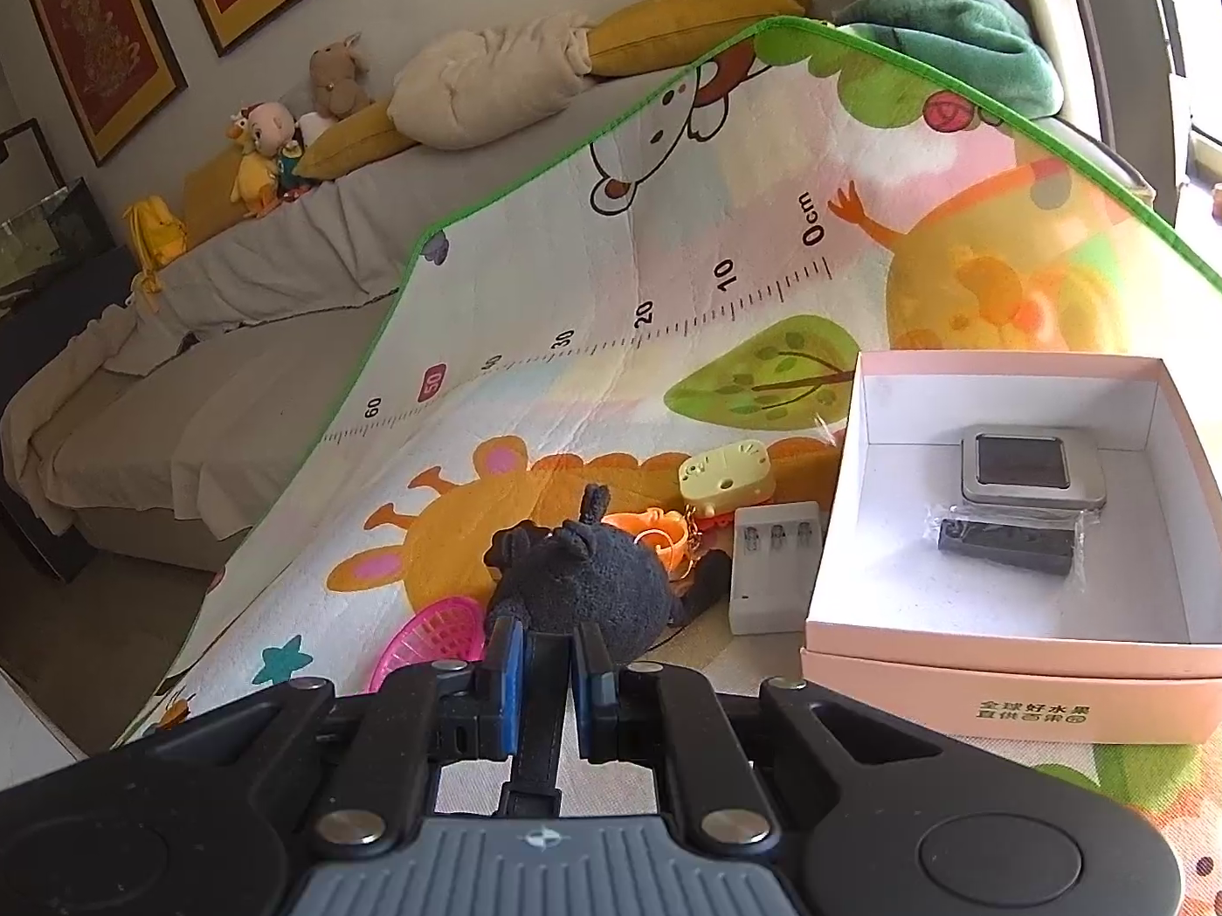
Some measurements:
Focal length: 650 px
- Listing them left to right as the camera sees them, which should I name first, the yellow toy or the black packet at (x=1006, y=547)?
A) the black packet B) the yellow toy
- B
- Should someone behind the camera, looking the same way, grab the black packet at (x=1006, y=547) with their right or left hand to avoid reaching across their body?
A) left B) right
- B
